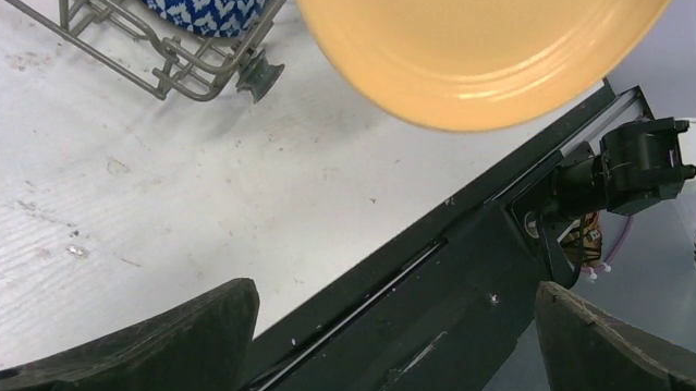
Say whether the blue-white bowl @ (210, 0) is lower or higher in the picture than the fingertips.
higher
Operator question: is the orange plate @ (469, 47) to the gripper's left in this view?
no
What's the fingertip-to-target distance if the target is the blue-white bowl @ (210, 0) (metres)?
0.282
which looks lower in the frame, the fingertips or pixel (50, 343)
pixel (50, 343)
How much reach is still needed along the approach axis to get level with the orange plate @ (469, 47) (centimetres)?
14.4
